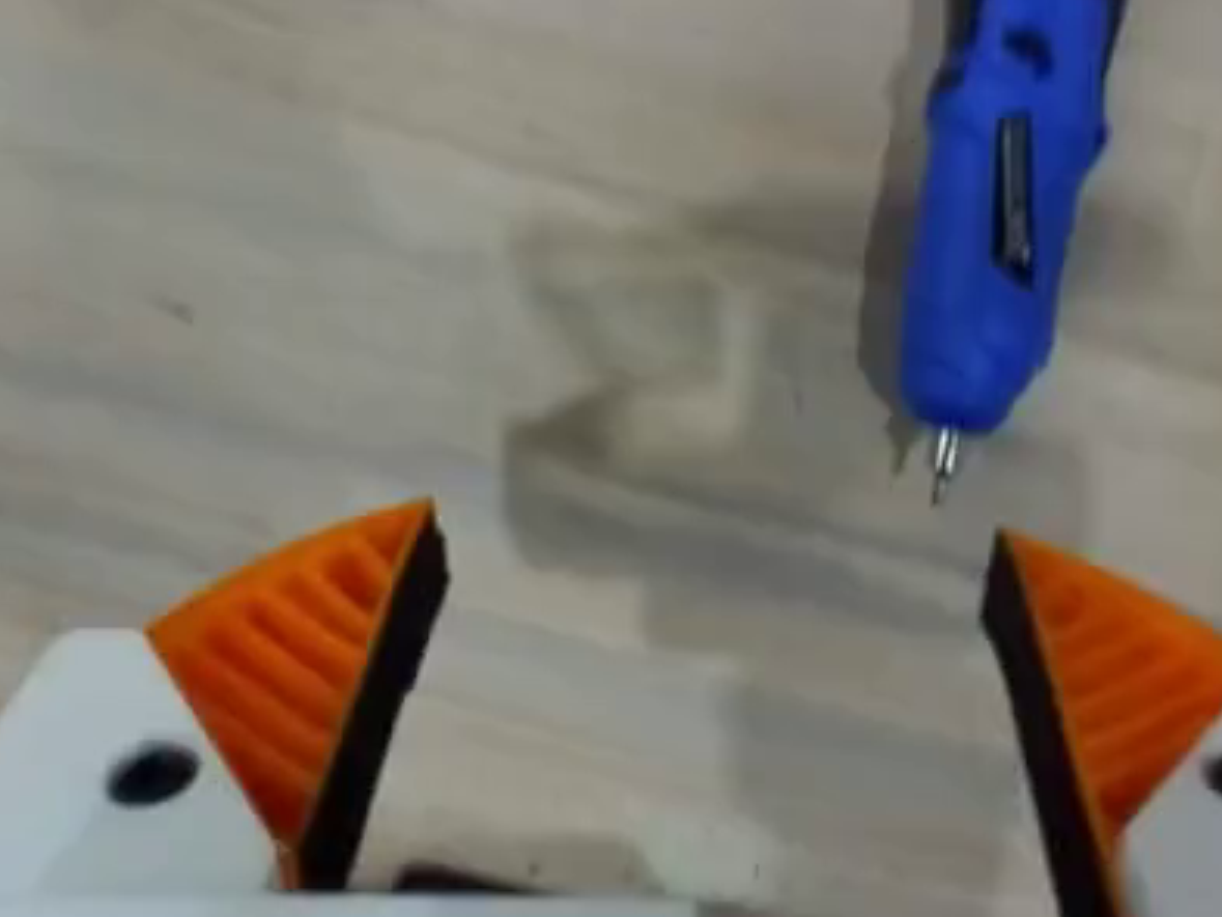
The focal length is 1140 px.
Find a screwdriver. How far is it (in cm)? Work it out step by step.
Position in the image: (1043, 1)
Endpoints: (921, 194), (1075, 217)
Span in the image = √((1075 - 921)² + (217 - 194)²) = 156 px
Physical span ≈ 4.6 cm
Depth = focal length · physical span / span in the image = 1140 · 4.6 / 156 = 33.6 cm
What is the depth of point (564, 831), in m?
0.405
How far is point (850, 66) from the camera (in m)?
0.365
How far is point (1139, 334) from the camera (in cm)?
38.1
